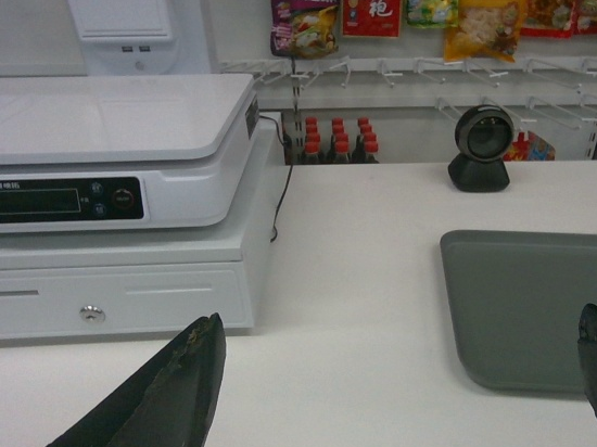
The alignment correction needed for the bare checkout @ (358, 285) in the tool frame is 0.5 cm left and 24.3 cm down.
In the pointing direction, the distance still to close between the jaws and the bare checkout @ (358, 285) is 32.0 cm.
